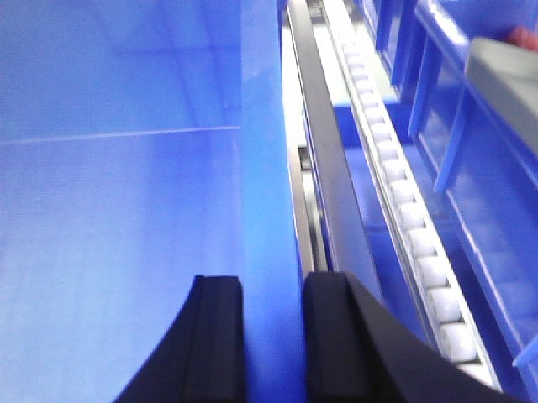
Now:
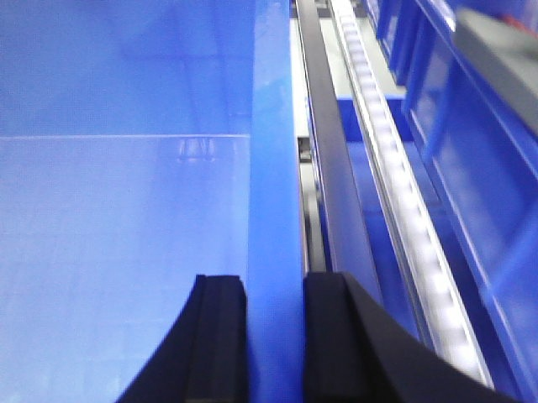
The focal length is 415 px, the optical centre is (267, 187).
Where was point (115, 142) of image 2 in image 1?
[111, 143]
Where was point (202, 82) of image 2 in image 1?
[194, 78]
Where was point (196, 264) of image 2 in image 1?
[197, 263]
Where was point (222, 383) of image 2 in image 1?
on the gripper
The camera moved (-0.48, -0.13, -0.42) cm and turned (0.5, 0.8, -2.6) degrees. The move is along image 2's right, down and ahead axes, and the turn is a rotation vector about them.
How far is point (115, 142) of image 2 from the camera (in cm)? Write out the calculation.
Same point in image 1: (111, 143)
Lens distortion: small
Without the rotation = (111, 143) rotated by (-0.5, -0.8, 2.6) degrees = (107, 139)
Parallax in x = 107 - 115 = -8 px, too small to triangulate
Estimated depth ~ 34.3 cm
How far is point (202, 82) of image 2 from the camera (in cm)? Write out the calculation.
Same point in image 1: (194, 78)
Lens distortion: small
Without the rotation = (194, 78) rotated by (-0.5, -0.8, 2.6) degrees = (193, 78)
Parallax in x = 193 - 202 = -9 px, too small to triangulate
Estimated depth ~ 29.1 cm
